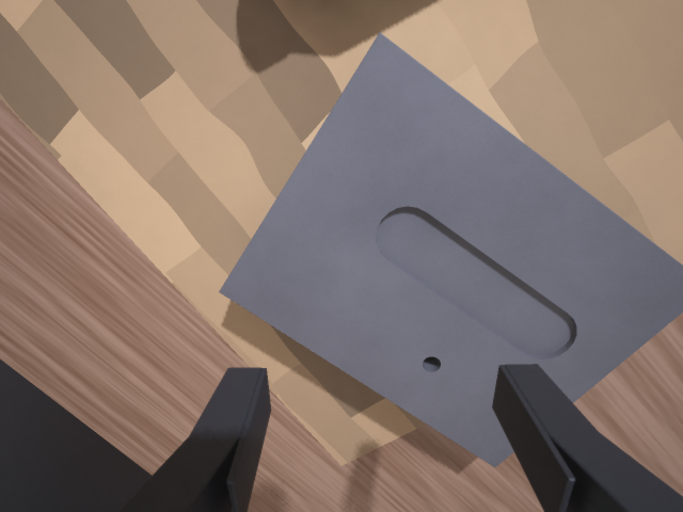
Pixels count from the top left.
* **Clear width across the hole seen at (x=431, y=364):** 1 centimetre
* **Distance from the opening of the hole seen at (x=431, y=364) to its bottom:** 1 centimetre
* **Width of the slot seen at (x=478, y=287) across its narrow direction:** 3 centimetres
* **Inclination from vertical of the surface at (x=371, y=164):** 90 degrees
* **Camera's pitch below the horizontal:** 70 degrees
